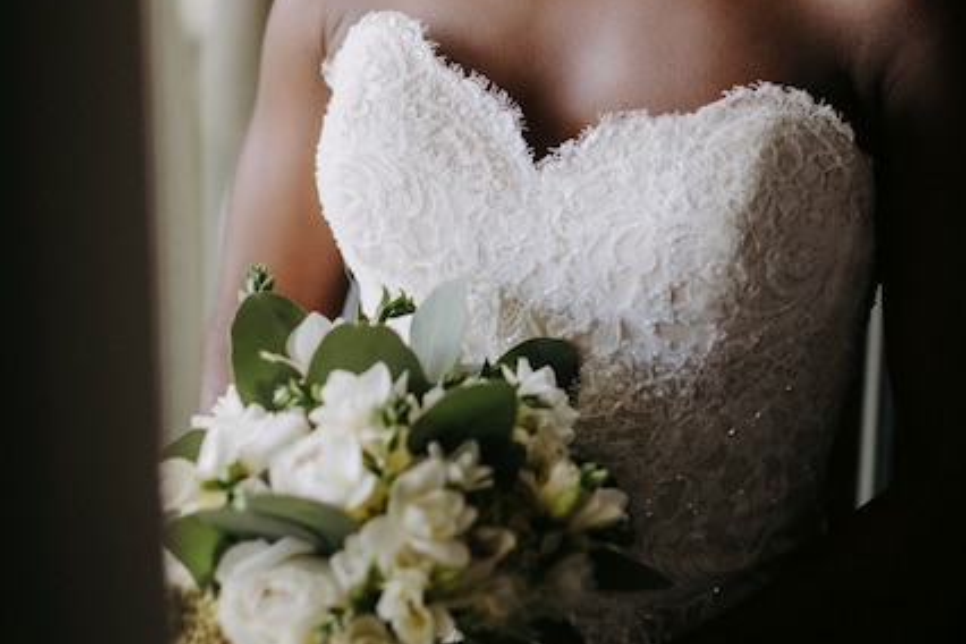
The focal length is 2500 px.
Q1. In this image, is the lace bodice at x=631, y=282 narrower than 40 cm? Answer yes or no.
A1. Yes.

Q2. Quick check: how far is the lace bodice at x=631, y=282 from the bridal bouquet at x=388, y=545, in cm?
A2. 28

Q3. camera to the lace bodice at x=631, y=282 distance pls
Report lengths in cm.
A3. 133

